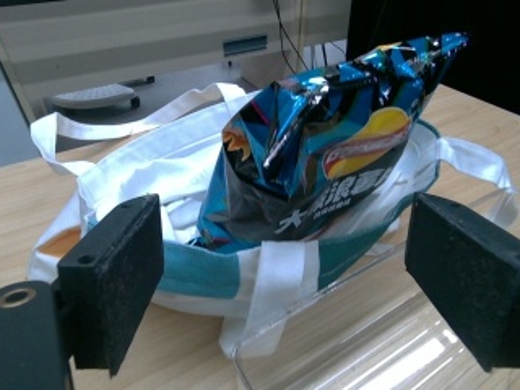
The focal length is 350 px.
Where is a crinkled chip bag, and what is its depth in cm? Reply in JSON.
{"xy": [316, 135], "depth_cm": 17.1}
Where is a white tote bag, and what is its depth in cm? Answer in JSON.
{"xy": [242, 286], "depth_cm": 19.6}
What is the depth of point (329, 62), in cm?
183.5
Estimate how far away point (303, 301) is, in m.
0.199
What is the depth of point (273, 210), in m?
0.200
